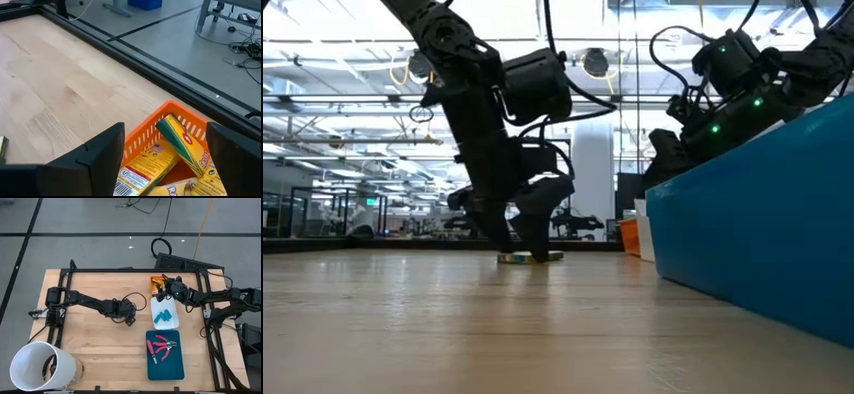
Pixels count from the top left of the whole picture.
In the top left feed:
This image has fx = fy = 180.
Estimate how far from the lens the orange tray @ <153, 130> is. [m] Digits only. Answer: 0.203
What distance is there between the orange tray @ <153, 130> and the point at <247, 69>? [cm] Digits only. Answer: 206.3
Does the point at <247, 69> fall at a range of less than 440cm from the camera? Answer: yes
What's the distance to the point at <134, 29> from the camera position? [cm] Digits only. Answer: 249.3
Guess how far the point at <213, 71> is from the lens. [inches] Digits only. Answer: 70.1
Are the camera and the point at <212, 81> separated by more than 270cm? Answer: no
